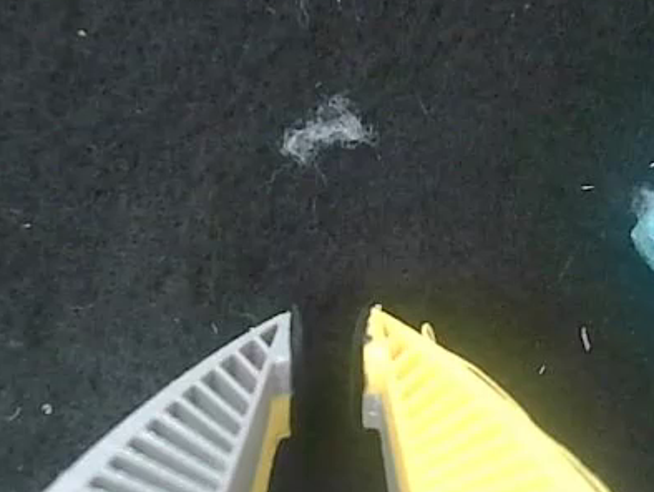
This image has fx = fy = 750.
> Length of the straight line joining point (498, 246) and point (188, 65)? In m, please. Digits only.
0.067
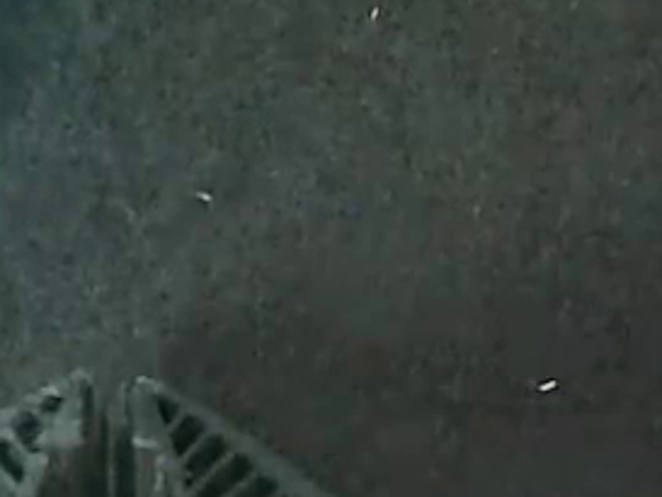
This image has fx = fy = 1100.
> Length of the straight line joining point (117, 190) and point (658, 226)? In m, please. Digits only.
0.070
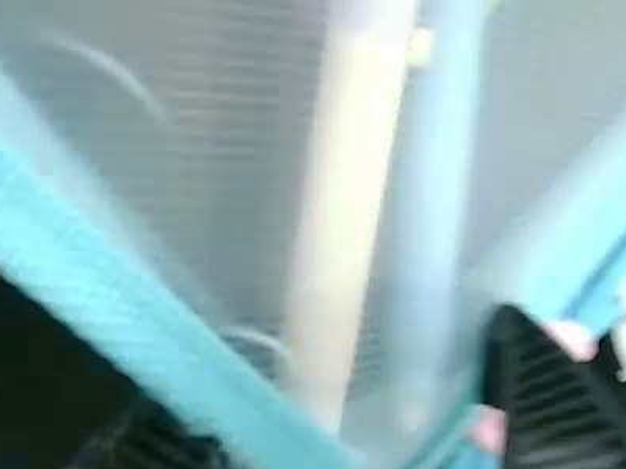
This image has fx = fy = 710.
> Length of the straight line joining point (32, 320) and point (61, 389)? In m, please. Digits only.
0.013
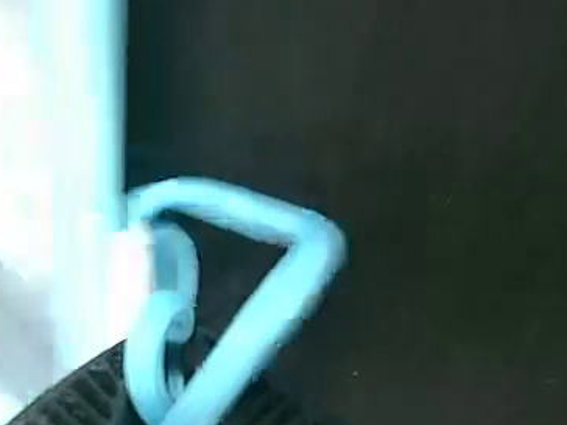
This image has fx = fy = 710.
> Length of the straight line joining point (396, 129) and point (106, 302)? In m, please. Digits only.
0.085
